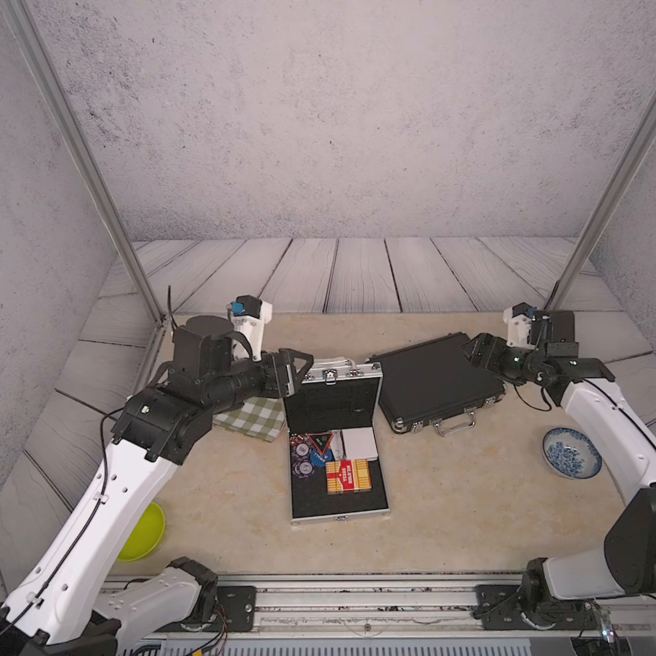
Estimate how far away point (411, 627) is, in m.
0.74
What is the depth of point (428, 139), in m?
0.89
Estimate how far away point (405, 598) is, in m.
0.76
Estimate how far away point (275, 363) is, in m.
0.56
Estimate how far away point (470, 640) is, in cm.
71.9
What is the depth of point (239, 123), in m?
0.86
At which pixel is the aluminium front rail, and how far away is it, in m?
(353, 610), 0.757 m
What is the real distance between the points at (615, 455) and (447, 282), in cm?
76.1
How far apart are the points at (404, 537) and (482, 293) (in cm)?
73.3
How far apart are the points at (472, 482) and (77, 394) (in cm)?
86.5
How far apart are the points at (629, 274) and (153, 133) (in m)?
1.10
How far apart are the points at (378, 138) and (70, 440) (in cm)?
90.8
